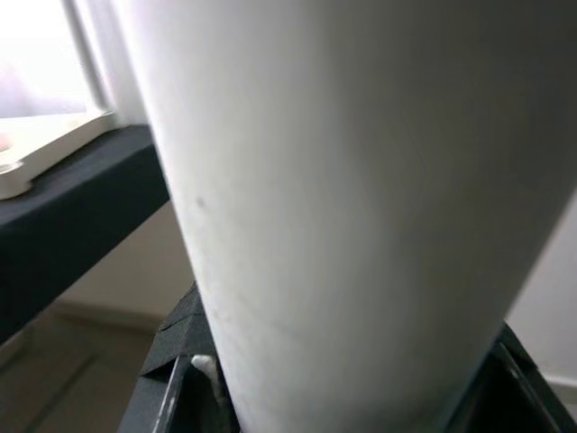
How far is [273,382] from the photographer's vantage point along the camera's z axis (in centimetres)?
6.1

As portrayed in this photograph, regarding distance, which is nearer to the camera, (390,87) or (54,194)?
(390,87)

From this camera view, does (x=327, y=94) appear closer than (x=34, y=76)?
Yes

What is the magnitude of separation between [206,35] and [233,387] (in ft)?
0.185

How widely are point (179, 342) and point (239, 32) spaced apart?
0.054 meters

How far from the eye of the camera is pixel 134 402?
61 millimetres

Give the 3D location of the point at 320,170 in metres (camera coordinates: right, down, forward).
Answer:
(0.003, -0.005, 0.043)

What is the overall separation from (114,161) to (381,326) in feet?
2.046

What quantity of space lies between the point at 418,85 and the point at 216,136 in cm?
2.4

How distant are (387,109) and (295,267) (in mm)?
23

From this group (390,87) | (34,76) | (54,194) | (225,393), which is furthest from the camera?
(34,76)

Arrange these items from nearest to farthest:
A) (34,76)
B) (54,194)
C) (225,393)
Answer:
(225,393)
(54,194)
(34,76)

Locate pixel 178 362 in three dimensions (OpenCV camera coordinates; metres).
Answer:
(-0.020, 0.026, 0.064)

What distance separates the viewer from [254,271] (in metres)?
0.052

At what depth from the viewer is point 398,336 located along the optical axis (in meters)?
0.053

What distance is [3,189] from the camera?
0.478 m

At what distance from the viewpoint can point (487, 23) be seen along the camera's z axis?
0.037 metres

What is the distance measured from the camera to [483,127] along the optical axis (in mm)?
41

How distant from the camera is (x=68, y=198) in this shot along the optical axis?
0.488 metres

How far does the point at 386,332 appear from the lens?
53 millimetres

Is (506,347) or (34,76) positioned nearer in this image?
(506,347)

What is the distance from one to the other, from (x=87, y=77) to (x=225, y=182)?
0.941 metres

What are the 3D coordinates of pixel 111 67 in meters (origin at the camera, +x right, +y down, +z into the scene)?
(-0.373, -0.309, 0.754)
